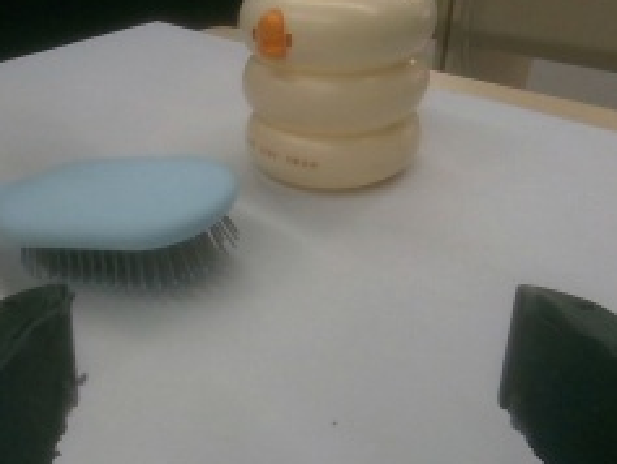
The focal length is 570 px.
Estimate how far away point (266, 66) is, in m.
0.298
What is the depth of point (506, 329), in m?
0.224
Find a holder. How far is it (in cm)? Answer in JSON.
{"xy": [339, 74], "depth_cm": 28.2}
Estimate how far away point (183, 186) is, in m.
0.252
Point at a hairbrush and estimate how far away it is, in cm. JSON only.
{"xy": [108, 204], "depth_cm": 24.5}
